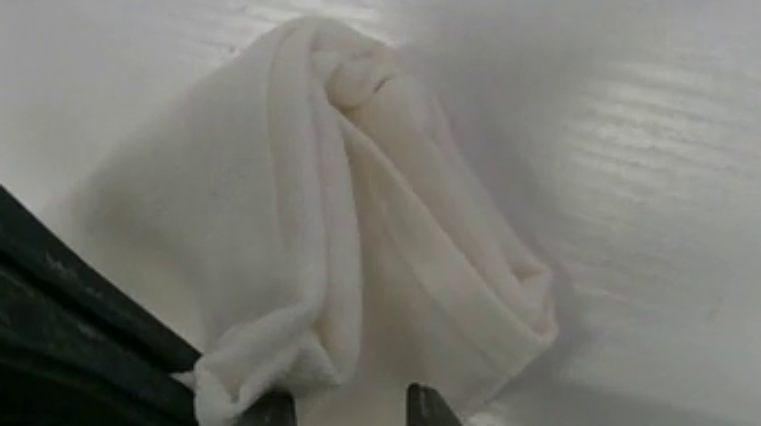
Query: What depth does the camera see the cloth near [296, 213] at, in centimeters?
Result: 15
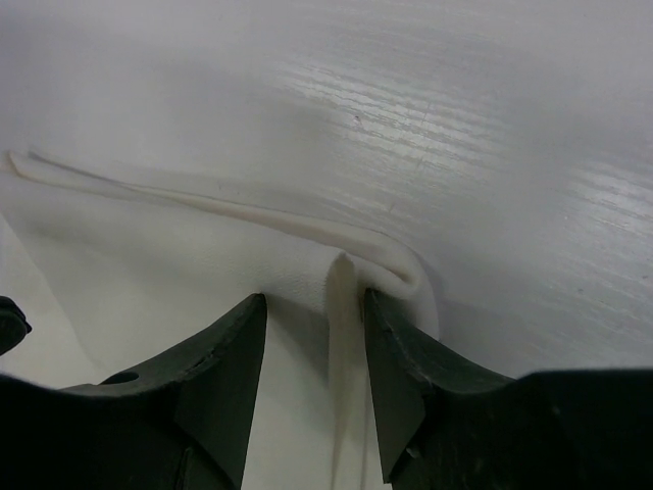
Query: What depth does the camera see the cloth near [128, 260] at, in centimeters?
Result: 20
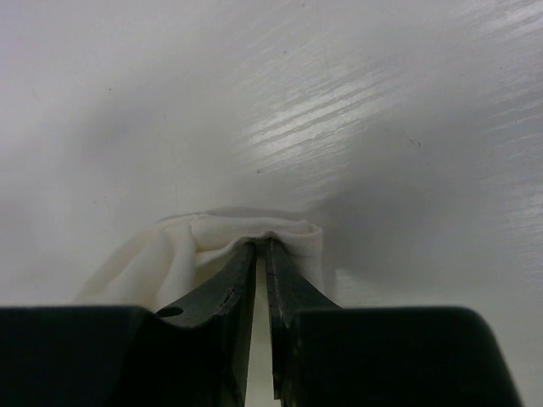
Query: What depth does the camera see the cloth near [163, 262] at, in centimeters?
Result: 17
